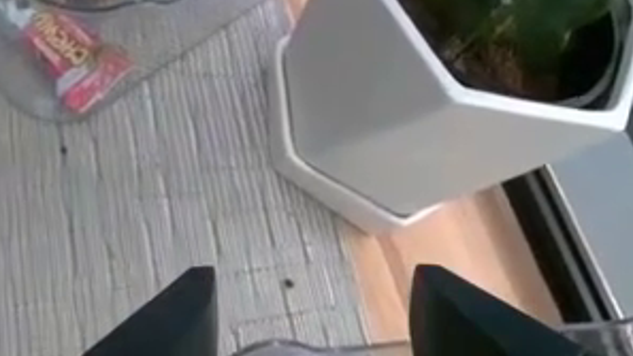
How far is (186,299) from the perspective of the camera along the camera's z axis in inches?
3.64

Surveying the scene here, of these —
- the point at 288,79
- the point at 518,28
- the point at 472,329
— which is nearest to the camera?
the point at 472,329

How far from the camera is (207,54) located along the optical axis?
379 millimetres

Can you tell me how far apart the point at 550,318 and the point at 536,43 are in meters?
0.181

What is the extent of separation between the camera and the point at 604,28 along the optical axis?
1.001 feet

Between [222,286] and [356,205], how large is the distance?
0.262 feet

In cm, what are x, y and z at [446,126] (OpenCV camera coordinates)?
(4.8, -1.9, 27.0)

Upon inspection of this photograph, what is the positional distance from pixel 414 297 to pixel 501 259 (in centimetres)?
31.6

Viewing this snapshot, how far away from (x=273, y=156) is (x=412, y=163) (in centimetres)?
8.8

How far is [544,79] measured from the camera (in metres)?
0.296

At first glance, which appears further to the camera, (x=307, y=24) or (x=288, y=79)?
(x=288, y=79)

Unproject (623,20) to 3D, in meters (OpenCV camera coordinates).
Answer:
(0.128, -0.066, 0.306)

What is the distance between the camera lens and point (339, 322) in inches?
13.61

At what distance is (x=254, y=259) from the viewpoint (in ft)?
1.117

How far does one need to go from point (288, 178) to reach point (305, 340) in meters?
0.083

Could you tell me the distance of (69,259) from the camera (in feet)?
0.990

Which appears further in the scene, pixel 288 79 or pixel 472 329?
pixel 288 79

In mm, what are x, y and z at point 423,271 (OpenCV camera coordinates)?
(16, 14, 106)

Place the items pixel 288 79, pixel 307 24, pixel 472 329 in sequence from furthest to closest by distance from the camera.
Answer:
pixel 288 79 > pixel 307 24 > pixel 472 329

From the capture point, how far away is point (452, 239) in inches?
15.64

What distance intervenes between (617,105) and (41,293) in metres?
0.246

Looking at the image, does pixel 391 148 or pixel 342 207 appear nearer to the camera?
pixel 391 148

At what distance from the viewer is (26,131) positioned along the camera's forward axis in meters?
0.318
